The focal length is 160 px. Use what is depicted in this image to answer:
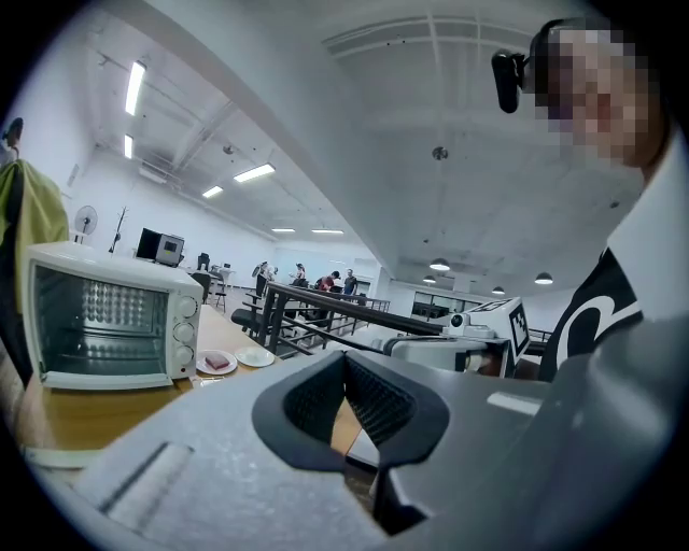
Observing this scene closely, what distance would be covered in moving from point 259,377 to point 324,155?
5.997ft

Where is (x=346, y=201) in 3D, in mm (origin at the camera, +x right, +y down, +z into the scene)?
(40, -954, 2041)

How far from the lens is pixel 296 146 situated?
3.848 feet

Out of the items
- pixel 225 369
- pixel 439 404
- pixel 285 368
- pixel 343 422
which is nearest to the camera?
pixel 439 404

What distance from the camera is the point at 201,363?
386 millimetres

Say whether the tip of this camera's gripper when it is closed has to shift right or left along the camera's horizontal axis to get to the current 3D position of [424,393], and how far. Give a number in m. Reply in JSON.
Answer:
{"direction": "right", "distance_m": 0.027}

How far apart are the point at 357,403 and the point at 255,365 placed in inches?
22.96

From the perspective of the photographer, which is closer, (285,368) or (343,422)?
(285,368)

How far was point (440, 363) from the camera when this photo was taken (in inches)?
5.27

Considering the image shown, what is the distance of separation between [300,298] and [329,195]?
139.9cm

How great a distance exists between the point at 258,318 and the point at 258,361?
150.8cm

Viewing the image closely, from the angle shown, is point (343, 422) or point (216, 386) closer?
point (216, 386)

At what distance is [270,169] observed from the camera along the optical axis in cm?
246.6

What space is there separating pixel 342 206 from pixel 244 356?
6.839 ft

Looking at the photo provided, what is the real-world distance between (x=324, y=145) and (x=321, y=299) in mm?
1458

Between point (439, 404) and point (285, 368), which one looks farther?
point (285, 368)

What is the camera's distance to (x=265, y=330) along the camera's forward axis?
1288mm

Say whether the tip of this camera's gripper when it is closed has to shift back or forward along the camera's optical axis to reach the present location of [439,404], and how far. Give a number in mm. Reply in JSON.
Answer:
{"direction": "back", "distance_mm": 62}

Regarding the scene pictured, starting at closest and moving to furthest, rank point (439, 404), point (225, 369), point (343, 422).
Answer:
1. point (439, 404)
2. point (343, 422)
3. point (225, 369)

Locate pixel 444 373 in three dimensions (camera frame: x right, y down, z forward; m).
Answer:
(0.050, 0.049, 0.065)

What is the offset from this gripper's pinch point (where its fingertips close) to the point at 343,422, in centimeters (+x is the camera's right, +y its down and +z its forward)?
(-0.6, 35.2, 24.2)

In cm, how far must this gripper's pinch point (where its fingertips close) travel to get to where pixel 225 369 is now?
55.8

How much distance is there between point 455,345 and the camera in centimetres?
14.0

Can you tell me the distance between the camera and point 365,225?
2.73 meters

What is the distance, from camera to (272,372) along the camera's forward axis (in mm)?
73

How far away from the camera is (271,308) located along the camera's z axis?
4.323 feet

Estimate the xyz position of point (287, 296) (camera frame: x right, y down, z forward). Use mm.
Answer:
(-434, 178, 1238)
